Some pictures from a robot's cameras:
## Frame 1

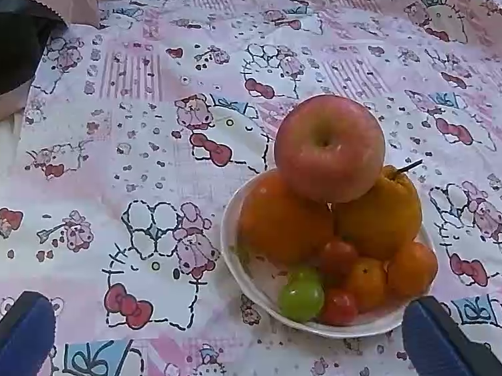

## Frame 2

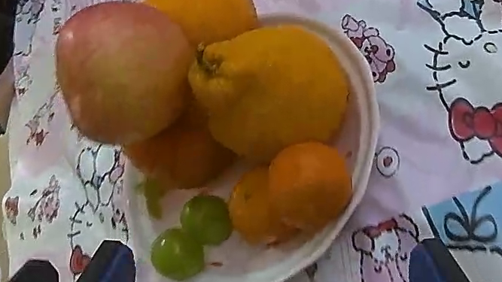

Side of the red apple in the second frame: left.
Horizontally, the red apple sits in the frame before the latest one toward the right.
